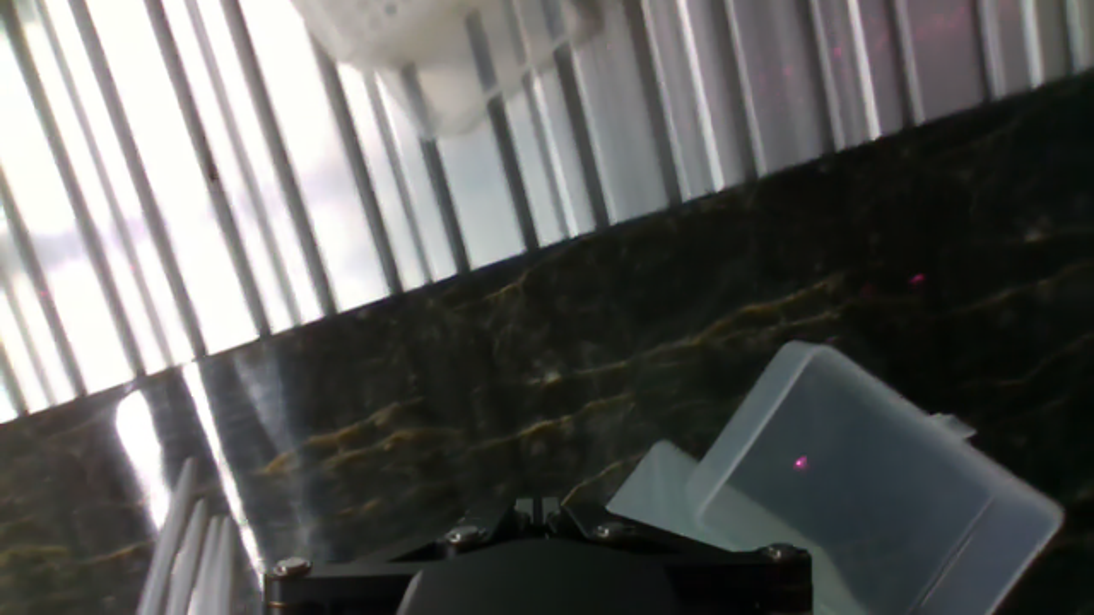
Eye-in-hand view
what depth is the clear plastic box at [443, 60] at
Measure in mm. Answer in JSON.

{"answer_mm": 395}

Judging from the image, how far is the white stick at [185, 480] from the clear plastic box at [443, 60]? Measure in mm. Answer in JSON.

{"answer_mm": 284}

